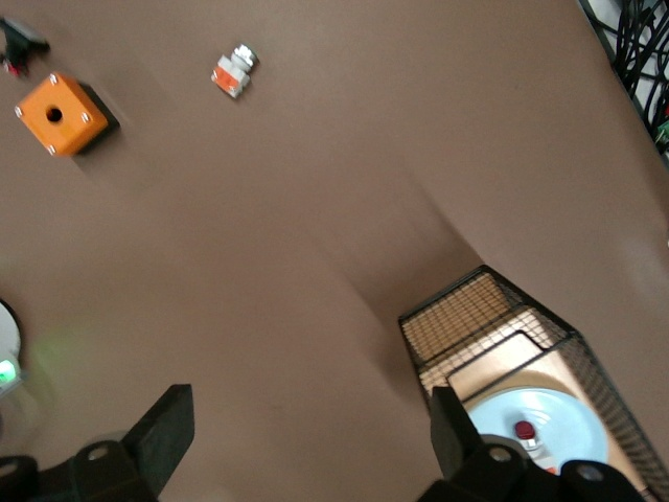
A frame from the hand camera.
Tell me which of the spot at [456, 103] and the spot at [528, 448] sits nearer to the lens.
spot at [528, 448]

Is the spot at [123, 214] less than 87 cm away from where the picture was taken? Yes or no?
yes

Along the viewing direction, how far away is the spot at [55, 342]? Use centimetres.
64.7

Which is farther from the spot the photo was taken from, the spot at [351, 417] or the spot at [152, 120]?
spot at [351, 417]

